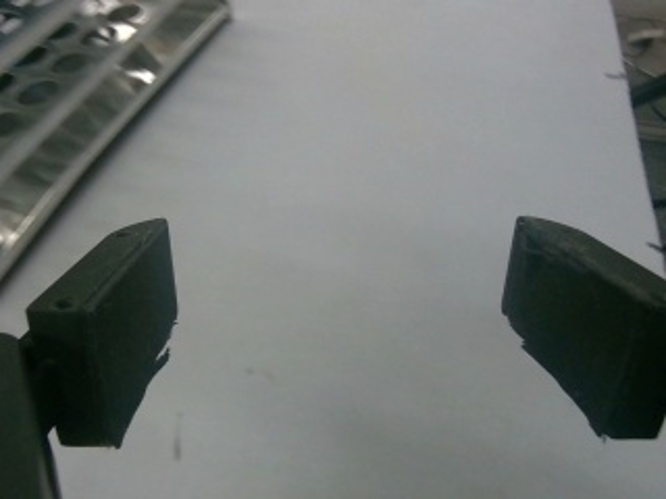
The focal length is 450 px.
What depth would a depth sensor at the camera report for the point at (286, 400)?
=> Looking through the camera, the point at (286, 400) is about 0.155 m away.
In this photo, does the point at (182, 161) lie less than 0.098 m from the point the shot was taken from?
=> No
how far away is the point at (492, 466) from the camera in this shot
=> The point at (492, 466) is at a depth of 0.143 m.
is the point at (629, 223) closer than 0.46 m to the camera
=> Yes
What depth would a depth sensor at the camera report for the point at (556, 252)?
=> In camera coordinates, the point at (556, 252) has a depth of 0.084 m.
